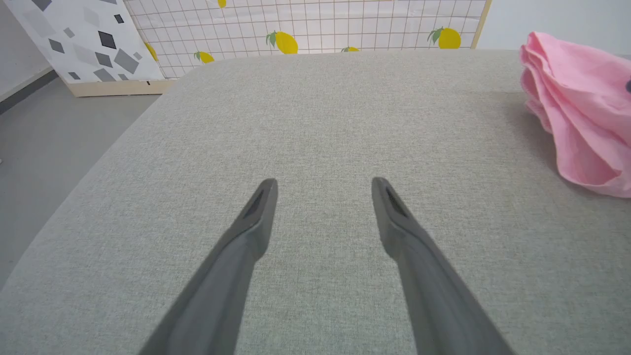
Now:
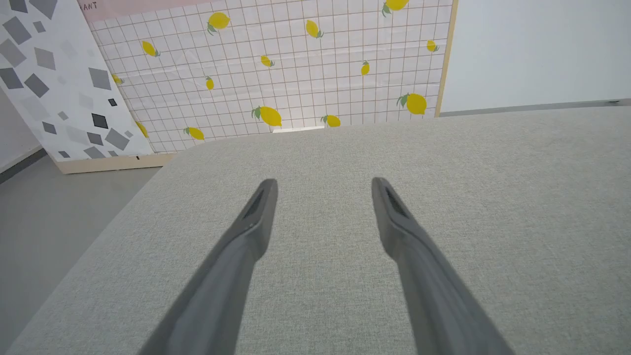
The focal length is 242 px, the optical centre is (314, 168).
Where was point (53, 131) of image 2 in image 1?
[61, 50]
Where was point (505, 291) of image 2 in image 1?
[530, 217]
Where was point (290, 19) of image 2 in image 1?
out of view
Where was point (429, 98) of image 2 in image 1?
[465, 36]
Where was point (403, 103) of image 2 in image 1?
[435, 39]
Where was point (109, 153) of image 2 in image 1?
[119, 76]
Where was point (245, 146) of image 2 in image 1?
[261, 64]
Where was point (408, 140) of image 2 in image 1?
[442, 68]
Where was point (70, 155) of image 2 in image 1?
[80, 76]
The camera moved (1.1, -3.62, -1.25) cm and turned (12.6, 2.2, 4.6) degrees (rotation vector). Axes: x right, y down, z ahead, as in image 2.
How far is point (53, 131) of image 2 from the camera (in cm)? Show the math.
Match in image 1: (61, 50)
Lens distortion: too large to triangulate
Estimated depth: about 104.5 cm
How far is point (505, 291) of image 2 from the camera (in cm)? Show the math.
Match in image 1: (530, 217)
Lens distortion: too large to triangulate
Estimated depth: about 19.4 cm
